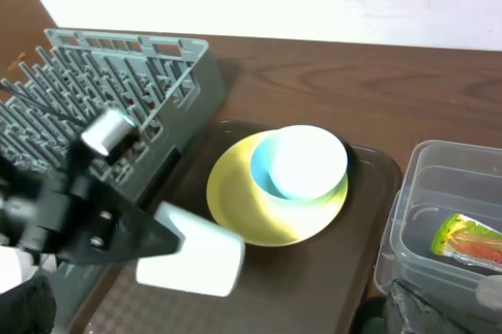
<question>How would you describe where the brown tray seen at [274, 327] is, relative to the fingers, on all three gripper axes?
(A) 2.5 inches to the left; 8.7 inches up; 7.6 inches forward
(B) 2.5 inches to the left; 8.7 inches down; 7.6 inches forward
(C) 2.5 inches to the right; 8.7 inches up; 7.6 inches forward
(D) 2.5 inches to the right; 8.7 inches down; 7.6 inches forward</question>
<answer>D</answer>
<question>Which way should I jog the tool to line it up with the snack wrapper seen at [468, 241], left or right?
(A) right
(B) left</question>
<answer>A</answer>
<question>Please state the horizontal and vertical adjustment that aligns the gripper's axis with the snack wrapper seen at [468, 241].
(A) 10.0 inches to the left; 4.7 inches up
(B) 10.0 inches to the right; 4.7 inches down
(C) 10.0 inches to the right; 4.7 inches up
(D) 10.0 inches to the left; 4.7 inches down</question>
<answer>B</answer>
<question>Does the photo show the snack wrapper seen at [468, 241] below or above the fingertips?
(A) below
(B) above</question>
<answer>B</answer>
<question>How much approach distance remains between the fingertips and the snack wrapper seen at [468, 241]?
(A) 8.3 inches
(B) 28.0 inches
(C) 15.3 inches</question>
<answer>A</answer>
